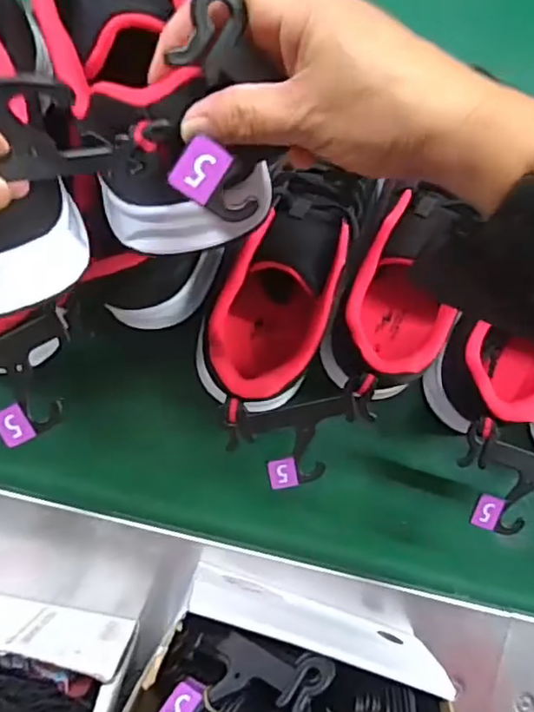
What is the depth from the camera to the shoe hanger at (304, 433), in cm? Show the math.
Opposite edges: (227, 444), (375, 418)
Real size across the view: about 10.1 cm
Apparent size = sqrt((375 - 227)^2 + (444 - 418)^2) = 150 px
Focal length: about 610 px
Depth = focal length * real size / apparent size = 610 * 10.1 / 150 = 41.1 cm
